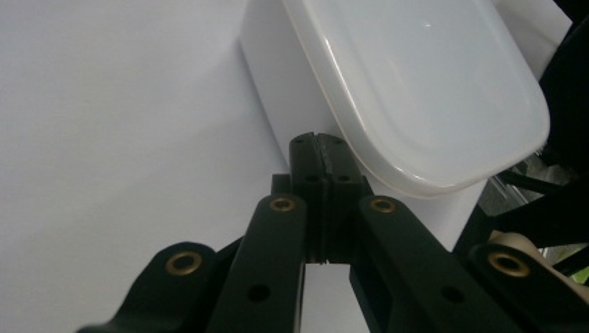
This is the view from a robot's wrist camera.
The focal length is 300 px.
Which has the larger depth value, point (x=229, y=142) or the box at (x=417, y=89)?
The more distant is point (x=229, y=142).
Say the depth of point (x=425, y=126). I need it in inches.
I'd estimate 3.8in.
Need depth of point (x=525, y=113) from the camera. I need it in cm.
11.5cm, roughly.
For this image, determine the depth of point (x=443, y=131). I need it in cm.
Approximately 9.9cm.
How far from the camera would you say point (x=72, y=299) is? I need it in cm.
It's 9.8cm away.
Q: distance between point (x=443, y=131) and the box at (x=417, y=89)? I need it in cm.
Somewhere around 1.6cm.
